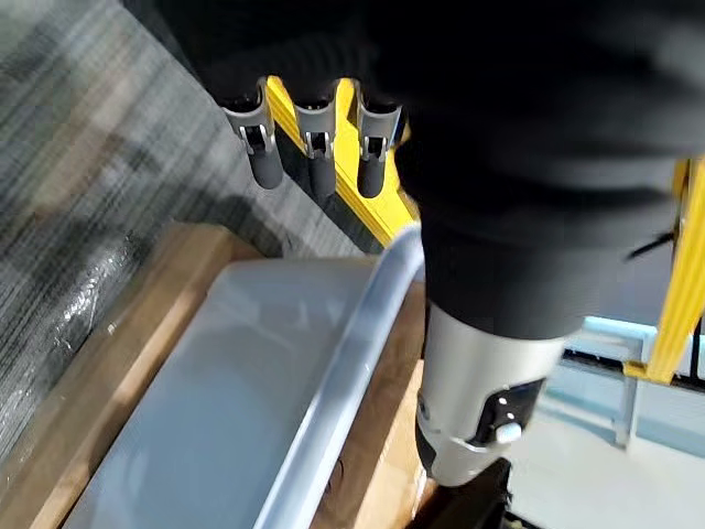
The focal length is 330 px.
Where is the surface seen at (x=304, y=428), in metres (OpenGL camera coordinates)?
(-0.041, -0.110, -0.238)

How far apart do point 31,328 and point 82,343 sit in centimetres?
5.7

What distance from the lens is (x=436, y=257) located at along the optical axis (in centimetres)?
7.6

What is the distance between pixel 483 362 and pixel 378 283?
195mm

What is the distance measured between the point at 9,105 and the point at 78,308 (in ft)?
0.848

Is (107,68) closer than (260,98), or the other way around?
(260,98)

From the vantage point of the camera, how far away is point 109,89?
462mm

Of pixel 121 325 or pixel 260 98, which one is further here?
pixel 121 325

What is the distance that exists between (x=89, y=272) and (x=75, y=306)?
0.160 feet

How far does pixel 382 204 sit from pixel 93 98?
439 millimetres

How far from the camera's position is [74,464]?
376 mm

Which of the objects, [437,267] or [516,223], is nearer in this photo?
[516,223]

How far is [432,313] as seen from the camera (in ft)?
0.285

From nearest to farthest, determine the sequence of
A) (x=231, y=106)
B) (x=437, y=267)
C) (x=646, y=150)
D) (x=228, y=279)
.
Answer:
(x=646, y=150) → (x=437, y=267) → (x=231, y=106) → (x=228, y=279)

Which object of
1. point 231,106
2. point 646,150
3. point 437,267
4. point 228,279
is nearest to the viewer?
point 646,150

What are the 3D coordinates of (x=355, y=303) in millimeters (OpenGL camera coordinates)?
(-6, -25, -291)

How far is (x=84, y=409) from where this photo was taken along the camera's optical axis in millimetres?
420

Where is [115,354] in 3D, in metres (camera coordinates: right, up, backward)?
(-0.337, -0.109, -0.455)

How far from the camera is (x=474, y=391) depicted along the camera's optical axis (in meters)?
0.093

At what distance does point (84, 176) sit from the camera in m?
0.450

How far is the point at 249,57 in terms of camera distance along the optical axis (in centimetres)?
7.2

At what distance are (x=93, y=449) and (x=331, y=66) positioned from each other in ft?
1.638

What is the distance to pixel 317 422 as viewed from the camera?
0.777 ft
